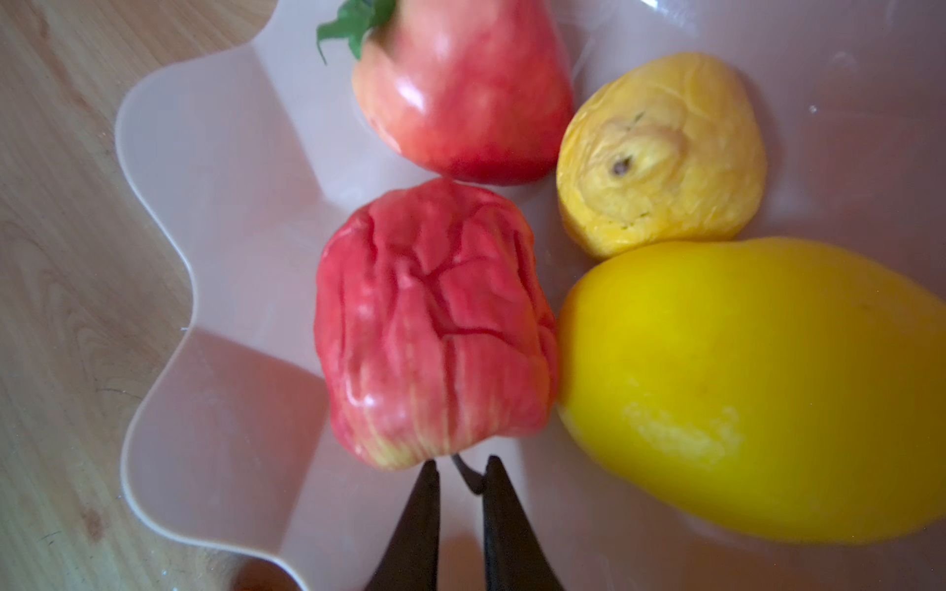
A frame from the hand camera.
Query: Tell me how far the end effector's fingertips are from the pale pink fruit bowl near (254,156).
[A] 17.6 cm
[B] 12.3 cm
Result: B
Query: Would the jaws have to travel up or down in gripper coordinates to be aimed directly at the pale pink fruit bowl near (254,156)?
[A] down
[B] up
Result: B
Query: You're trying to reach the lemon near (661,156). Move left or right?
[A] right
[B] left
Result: A
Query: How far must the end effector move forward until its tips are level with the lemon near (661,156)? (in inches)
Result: 0.6 in
